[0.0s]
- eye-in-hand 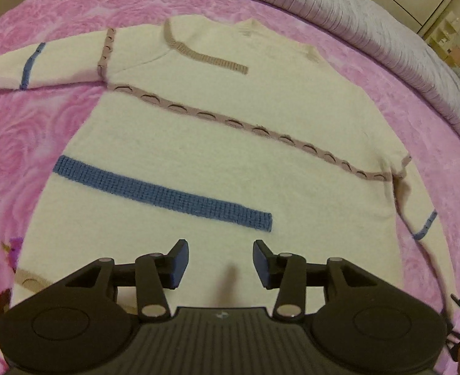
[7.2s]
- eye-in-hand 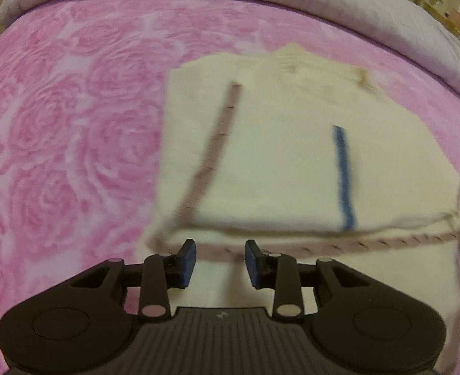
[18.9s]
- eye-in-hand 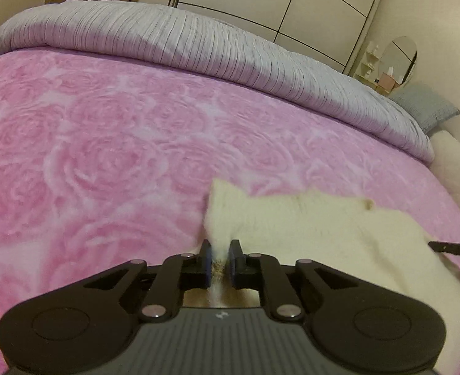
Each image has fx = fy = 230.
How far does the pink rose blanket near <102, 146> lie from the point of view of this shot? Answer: 23.2 cm.
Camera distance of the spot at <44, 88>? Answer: 27.5 cm.
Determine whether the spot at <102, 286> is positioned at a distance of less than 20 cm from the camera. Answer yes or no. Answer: Yes.
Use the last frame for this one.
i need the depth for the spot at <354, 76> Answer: 169.0 cm.
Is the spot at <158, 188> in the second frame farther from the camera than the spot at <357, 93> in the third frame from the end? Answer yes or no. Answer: No.
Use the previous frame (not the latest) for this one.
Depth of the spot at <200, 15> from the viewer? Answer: 32.1 cm.
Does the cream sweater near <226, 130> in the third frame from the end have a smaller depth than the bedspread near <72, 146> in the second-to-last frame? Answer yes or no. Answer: No.
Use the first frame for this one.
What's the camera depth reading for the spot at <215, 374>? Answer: 3.9 cm.
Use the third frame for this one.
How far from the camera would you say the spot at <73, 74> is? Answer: 34.2 cm.
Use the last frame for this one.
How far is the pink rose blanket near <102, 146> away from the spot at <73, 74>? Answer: 27.0 cm.
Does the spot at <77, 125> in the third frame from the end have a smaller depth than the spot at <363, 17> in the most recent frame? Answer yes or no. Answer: Yes.
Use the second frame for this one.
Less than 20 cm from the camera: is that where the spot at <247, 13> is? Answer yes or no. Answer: No.
